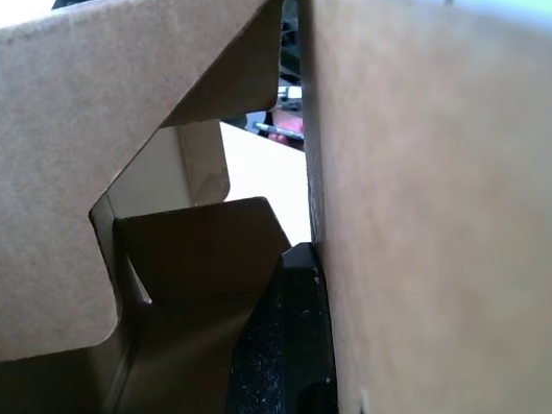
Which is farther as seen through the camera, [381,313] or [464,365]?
[381,313]

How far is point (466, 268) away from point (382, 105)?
2.6 centimetres

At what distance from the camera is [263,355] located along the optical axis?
2.47 inches

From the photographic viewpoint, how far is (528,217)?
2.5 centimetres

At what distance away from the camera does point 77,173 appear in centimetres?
5.2

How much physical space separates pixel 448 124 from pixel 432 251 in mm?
11

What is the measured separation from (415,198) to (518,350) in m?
0.02

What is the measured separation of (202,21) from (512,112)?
0.131 ft

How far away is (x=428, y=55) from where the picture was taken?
0.112 ft

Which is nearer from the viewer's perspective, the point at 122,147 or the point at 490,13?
the point at 490,13

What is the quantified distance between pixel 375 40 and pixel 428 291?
30 millimetres

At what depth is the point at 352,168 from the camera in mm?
60

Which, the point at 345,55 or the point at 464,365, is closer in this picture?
the point at 464,365

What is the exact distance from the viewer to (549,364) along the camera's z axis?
0.02m

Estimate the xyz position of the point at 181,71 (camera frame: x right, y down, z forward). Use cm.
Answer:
(-1.2, -1.7, 5.3)

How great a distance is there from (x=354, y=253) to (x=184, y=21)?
0.04 metres

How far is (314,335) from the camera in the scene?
6.5 cm

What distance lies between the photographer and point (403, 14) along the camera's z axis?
0.04 m

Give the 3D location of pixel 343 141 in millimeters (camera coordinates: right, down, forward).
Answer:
(11, -10, 64)

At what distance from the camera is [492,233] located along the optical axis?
0.087 feet

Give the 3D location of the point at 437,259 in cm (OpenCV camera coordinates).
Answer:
(1.4, 0.4, 3.5)
